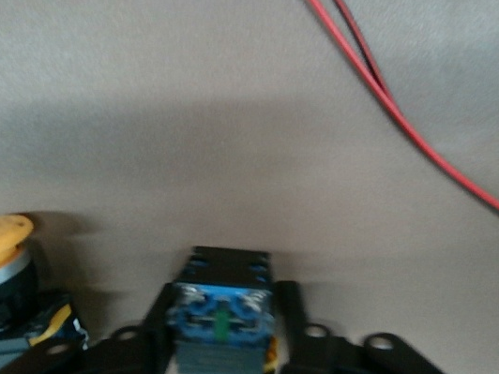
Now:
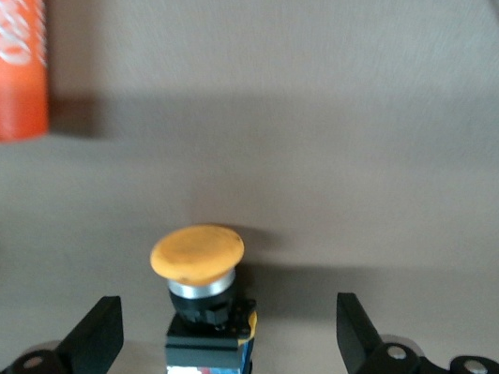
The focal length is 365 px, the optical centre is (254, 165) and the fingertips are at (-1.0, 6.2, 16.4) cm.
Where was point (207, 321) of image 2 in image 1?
out of view
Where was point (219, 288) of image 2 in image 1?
out of view
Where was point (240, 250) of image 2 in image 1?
[14, 235]
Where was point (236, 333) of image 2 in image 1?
[26, 331]
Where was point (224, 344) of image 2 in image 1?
[12, 346]
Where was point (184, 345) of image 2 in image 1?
out of view
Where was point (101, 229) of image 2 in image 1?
out of view
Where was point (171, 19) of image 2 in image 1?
out of view
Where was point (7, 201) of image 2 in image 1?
out of view
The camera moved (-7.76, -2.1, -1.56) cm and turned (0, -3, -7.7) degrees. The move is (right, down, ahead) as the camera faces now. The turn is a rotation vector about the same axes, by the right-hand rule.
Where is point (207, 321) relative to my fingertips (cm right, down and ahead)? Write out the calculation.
In image 1: out of view, so can't triangulate
Depth by eye ≈ 15.2 cm
Right of the camera = (x - centre x) · depth / focal length = (207 - 254) · 15.2 / 365 = -2.0 cm
Down from the camera = (y - centre y) · depth / focal length = (321 - 165) · 15.2 / 365 = 6.5 cm
Offset = (right, down, depth) - fingertips = (-2.0, 6.5, 15.2) - (-1.0, 6.2, 16.4) = (-1.0, 0.3, -1.2) cm
Would closing now pinch that exact spot? yes
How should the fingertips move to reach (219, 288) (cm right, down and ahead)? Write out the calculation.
In image 1: out of view, so can't triangulate
Depth by eye ≈ 15.0 cm
Right of the camera = (x - centre x) · depth / focal length = (219 - 254) · 15.0 / 365 = -1.4 cm
Down from the camera = (y - centre y) · depth / focal length = (288 - 165) · 15.0 / 365 = 5.1 cm
Offset = (right, down, depth) - fingertips = (-1.4, 5.1, 15.0) - (-1.0, 6.2, 16.4) = (-0.4, -1.1, -1.4) cm
Would closing now pinch that exact spot? maybe
